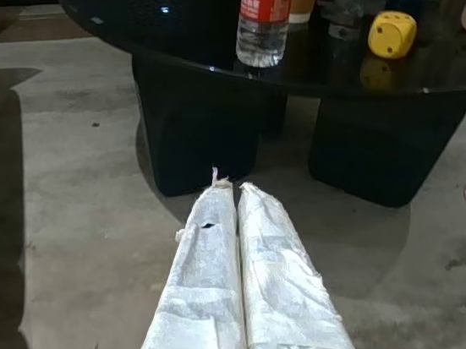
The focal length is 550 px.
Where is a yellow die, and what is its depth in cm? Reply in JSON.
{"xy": [394, 29], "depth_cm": 75.1}
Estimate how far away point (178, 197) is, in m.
1.22
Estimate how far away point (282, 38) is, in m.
0.73
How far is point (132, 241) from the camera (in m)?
1.11
